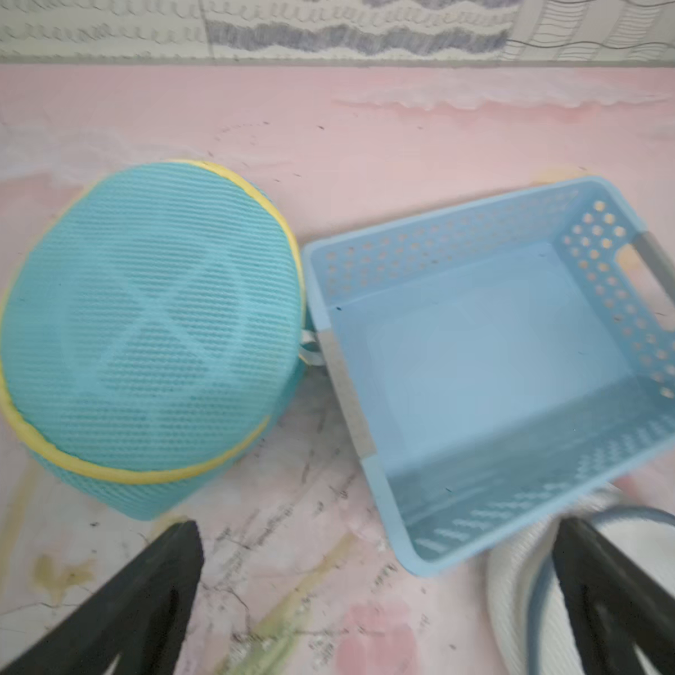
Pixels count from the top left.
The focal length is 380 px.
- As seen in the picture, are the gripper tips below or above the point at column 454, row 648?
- above
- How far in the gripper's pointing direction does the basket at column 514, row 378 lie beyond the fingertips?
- 22.6cm
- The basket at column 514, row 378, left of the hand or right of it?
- right
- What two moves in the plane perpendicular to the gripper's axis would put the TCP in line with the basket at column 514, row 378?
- right by 12.4cm, down by 10.5cm
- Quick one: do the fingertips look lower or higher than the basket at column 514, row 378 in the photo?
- lower
